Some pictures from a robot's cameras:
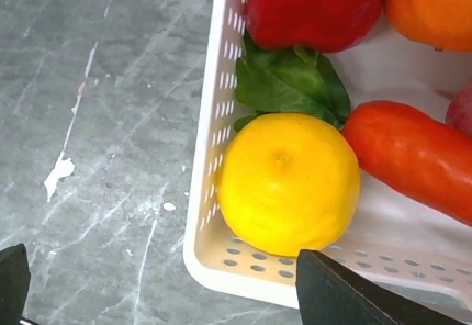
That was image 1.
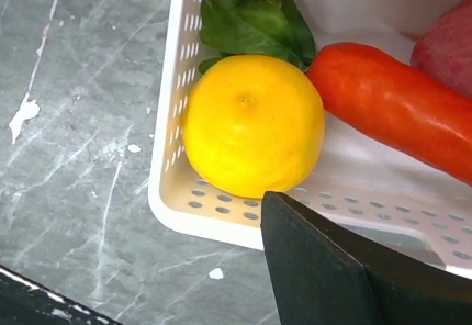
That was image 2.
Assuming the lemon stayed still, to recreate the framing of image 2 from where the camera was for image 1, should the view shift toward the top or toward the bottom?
Toward the bottom.
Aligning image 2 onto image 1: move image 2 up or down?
Down.
